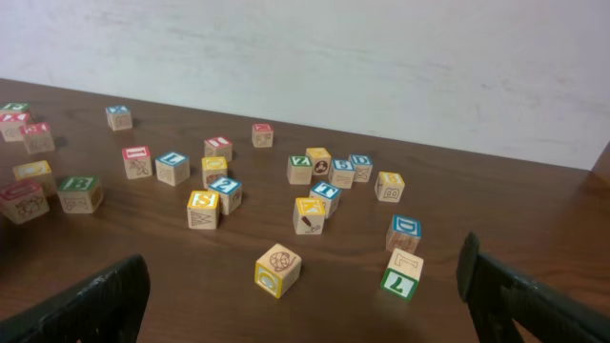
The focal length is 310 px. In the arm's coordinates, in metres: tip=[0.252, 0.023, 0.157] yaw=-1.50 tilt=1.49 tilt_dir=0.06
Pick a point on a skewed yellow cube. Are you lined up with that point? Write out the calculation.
Skewed yellow cube: pixel (202, 208)
Spot straight below the gripper: below the image
Gap right in the image ≈ -0.091 m
Gap up in the image ≈ 0.196 m
Image right, in the arm's axes = (cos(yaw), sin(yaw)) = (cos(-1.50), sin(-1.50)) = (0.071, -0.997)
Image up, in the arm's axes = (-sin(yaw), cos(yaw)) = (0.997, 0.071)
Move = gap right × image right + gap up × image up = -0.091 × (0.071, -0.997) + 0.196 × (0.997, 0.071) = (0.189, 0.105) m
New position = tip + move = (0.252, 0.023) + (0.189, 0.105) = (0.441, 0.128) m
Distance to move = √(0.189² + 0.105²) = 0.216 m
Lined up (within 0.02 m)? 0.216 ≥ 0.02, so no
